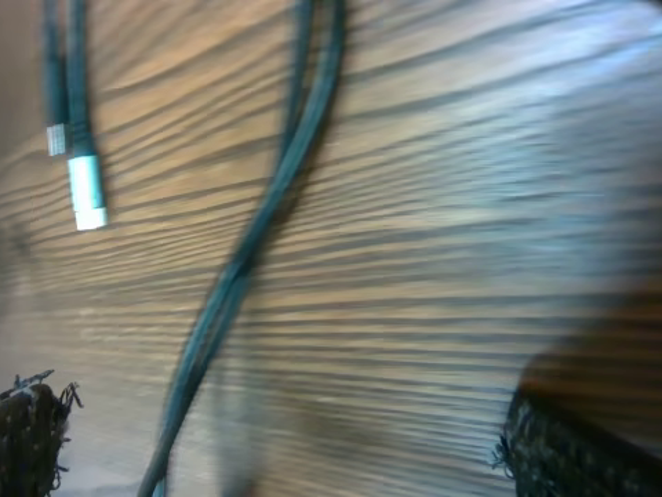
Question: Distance of the surface at (602, 385) from the lens, in inches?
Answer: 3.7 inches

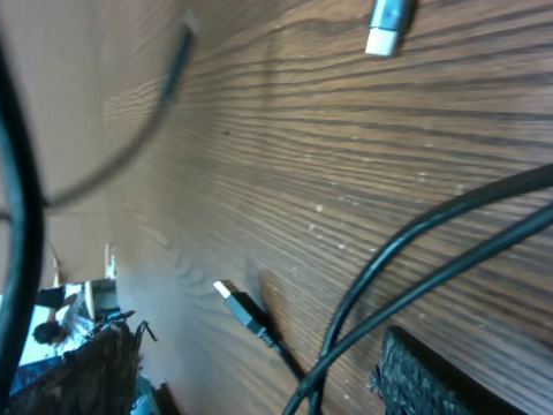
Question: Distance of the surface at (362, 219) from the lens, in inches?
Answer: 5.5 inches

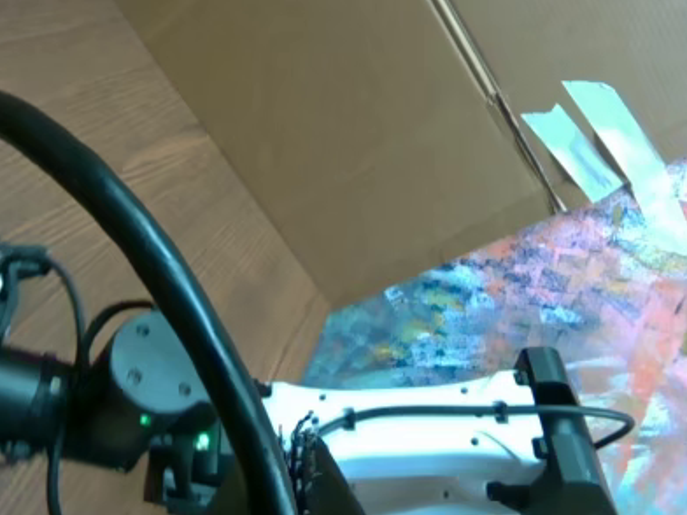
Question: Distance of the surface at (377, 284) from the lens, in inches?
Answer: 42.2 inches

